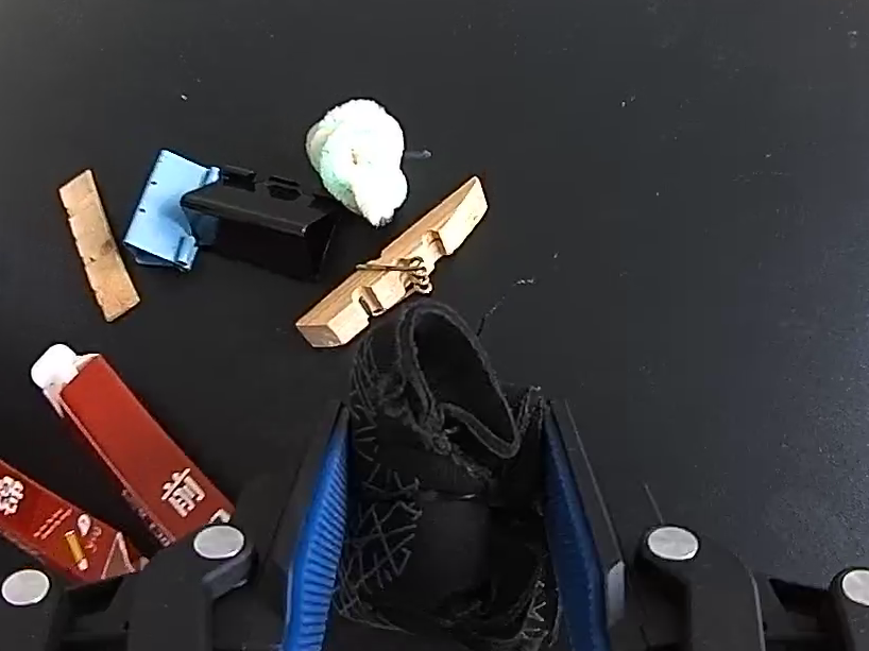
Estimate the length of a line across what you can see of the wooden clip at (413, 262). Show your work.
Physical span ≈ 5.8 cm
Edges: (310, 345), (487, 204)
Span in pixels = √((487 − 310)² + (345 − 204)²) = 226 px
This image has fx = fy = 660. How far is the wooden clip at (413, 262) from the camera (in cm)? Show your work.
Distance from the camera = focal length × physical span ÷ span in pixels = 660 × 5.8 ÷ 226 = 16.9 cm
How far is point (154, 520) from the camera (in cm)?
13.1
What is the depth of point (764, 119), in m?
0.179
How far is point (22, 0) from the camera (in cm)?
25.7
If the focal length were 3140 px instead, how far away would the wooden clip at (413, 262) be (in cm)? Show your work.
Distance from the camera = focal length × physical span ÷ span in pixels = 3140 × 5.8 ÷ 226 = 80.6 cm
